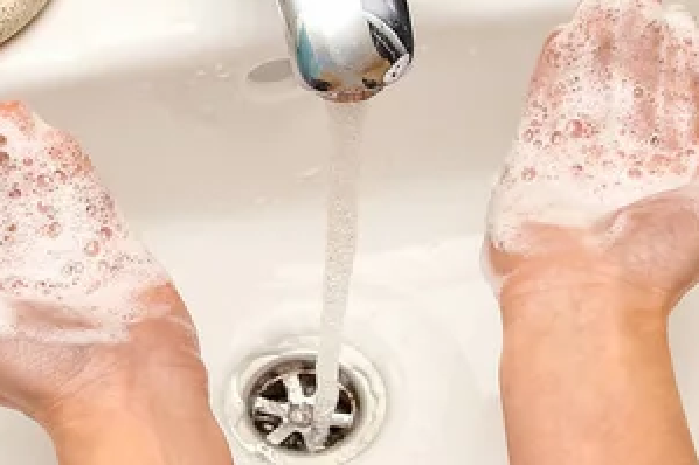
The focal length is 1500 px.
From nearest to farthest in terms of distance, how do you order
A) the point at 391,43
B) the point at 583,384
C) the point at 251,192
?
1. the point at 391,43
2. the point at 583,384
3. the point at 251,192

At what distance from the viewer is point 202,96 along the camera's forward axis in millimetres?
568

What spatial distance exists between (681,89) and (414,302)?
0.47 feet

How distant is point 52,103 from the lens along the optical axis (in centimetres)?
55

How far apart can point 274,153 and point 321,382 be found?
0.09m

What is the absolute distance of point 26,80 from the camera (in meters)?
0.54

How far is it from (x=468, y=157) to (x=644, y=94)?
0.09 meters

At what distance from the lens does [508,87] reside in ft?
1.95

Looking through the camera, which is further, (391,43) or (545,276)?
(545,276)

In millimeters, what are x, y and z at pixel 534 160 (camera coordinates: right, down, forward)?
(69, -27, 565)

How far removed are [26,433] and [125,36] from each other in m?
0.15

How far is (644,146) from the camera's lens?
560 millimetres

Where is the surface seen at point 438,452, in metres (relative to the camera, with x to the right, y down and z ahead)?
(0.03, 0.09, 0.59)

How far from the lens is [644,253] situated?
544 millimetres

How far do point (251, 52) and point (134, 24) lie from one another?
44 mm

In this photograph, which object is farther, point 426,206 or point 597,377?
point 426,206

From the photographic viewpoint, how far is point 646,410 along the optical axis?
515mm

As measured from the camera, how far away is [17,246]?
539mm

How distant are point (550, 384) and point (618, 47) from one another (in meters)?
0.13

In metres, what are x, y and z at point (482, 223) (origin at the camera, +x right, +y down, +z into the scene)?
(0.06, 0.00, 0.63)

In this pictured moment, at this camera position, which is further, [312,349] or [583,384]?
[312,349]

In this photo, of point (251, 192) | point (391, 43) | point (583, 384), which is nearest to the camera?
point (391, 43)

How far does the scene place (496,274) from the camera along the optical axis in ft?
1.85
